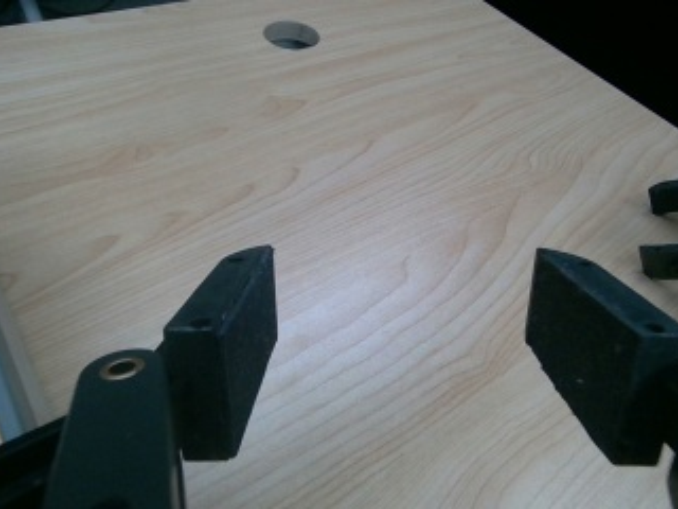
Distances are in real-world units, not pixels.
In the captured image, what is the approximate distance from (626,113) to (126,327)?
442mm

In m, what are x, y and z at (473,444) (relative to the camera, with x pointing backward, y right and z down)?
(-0.212, 0.063, 0.089)

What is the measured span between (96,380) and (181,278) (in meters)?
0.19

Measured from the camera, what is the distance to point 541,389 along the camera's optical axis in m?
0.23

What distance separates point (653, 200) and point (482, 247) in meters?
0.15

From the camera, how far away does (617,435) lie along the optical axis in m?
0.07

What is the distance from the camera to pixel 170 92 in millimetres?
338

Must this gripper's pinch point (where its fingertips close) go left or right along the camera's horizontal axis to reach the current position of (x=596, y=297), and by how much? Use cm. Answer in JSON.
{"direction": "right", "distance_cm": 2.9}

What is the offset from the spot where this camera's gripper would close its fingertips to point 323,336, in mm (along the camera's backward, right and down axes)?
(-123, -22, 34)

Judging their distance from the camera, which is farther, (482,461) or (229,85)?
(229,85)

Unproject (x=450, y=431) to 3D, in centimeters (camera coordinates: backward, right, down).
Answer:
(-21.4, 5.3, 8.4)

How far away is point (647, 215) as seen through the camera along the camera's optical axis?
12.88 inches

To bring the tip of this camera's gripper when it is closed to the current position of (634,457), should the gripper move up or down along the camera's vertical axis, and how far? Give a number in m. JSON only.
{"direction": "down", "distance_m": 0.025}

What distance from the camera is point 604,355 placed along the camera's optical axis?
73 millimetres

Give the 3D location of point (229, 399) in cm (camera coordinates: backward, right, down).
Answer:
(-7.4, -1.7, 2.3)

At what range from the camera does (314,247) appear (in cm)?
26.9

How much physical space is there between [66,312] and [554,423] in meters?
0.24

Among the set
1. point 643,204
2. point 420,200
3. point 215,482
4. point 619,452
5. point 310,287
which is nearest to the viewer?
point 619,452

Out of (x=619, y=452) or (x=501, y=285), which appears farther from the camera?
(x=501, y=285)

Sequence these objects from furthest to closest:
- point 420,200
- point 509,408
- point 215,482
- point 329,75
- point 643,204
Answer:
point 329,75
point 643,204
point 420,200
point 509,408
point 215,482

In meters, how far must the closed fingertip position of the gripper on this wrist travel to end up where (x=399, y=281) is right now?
0.15

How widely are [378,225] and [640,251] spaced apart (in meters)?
0.17

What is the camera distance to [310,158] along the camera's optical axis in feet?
1.04

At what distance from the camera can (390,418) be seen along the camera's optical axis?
21.5 cm

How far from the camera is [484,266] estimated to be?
0.28m

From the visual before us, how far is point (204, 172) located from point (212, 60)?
129 millimetres
